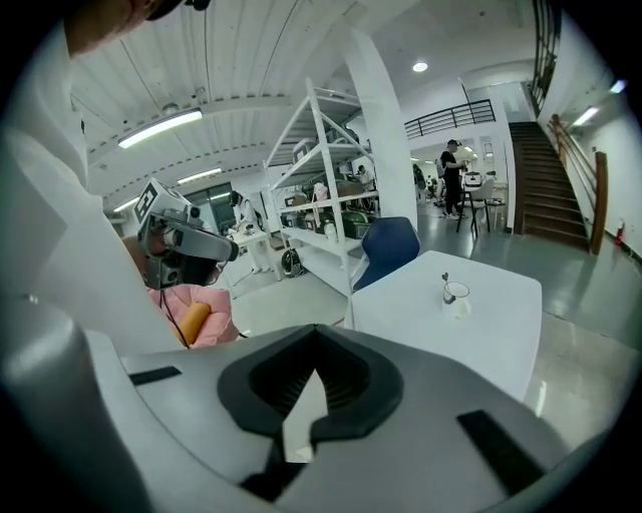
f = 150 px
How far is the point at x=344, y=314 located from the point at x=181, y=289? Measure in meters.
1.52 m
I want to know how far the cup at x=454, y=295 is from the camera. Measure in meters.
0.35 m
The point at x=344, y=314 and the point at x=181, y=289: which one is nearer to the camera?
the point at x=181, y=289
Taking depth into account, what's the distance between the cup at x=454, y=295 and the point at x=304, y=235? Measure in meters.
1.84 m
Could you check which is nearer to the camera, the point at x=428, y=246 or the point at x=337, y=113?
the point at x=337, y=113
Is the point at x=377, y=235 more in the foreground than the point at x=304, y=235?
yes
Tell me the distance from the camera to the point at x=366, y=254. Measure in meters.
1.35 m
